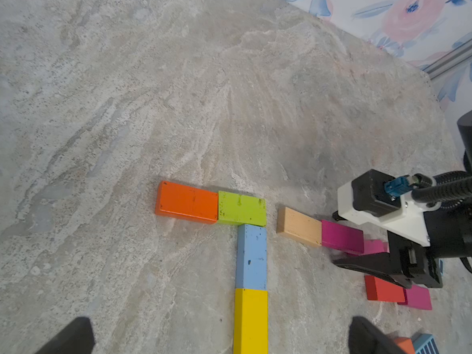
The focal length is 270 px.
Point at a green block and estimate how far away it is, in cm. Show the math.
Position in the image: (242, 209)
Opposite edges: (241, 224), (243, 195)
Apparent span = √((243 − 241)² + (224 − 195)²) = 29 px
Physical span ≈ 3.0 cm
Depth = focal length × physical span / apparent span = 270 × 3.0 / 29 = 27.9 cm
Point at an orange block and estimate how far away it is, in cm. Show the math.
Position in the image: (185, 202)
Opposite edges: (157, 197), (218, 207)
Apparent span = √((218 − 157)² + (207 − 197)²) = 62 px
Physical span ≈ 6.1 cm
Depth = focal length × physical span / apparent span = 270 × 6.1 / 62 = 26.6 cm
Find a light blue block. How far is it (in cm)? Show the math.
Position in the image: (252, 236)
Opposite edges: (237, 256), (267, 257)
Apparent span = √((267 − 237)² + (257 − 256)²) = 30 px
Physical span ≈ 3.1 cm
Depth = focal length × physical span / apparent span = 270 × 3.1 / 30 = 27.9 cm
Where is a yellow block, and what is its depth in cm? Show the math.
Position in the image: (250, 332)
Opposite edges: (234, 327), (268, 327)
Apparent span = 268 − 234 = 34 px
Physical span ≈ 3.3 cm
Depth = focal length × physical span / apparent span = 270 × 3.3 / 34 = 26.2 cm
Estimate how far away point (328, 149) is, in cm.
41.2
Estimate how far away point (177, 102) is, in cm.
30.9
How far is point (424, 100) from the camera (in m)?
0.651
